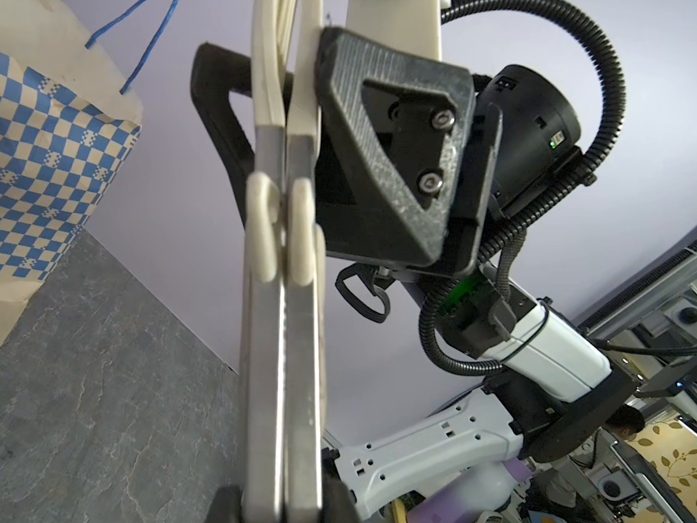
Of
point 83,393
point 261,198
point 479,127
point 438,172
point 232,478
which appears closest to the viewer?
point 261,198

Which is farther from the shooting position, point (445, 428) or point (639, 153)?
point (639, 153)

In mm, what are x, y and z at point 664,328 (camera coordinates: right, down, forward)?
(468, 98, 711)

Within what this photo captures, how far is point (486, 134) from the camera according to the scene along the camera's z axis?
170mm

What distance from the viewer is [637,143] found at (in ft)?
2.205

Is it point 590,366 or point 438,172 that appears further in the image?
point 590,366

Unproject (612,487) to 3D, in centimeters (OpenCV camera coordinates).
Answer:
(42.7, 35.4, 74.6)

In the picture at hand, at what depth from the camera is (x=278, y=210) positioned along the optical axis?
94 mm

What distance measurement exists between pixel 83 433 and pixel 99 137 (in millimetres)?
288

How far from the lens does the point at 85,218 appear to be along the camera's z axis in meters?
0.328

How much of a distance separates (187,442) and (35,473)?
0.193m

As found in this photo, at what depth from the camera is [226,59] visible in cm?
11.8

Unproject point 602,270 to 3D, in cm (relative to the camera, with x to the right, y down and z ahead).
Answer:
(39.0, 1.7, 72.6)

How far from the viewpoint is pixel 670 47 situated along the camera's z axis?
25.16 inches

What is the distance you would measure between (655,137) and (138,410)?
31.11 inches

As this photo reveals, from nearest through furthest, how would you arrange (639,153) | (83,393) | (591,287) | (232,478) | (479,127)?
(479,127) → (83,393) → (232,478) → (639,153) → (591,287)

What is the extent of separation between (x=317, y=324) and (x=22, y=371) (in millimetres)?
438

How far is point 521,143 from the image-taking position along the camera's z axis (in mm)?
231

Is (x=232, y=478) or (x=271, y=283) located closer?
(x=271, y=283)

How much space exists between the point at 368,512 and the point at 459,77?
1.340 feet

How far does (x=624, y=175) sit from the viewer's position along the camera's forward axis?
684 mm

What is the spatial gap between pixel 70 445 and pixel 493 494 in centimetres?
68.4

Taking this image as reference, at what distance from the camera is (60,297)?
1.516ft
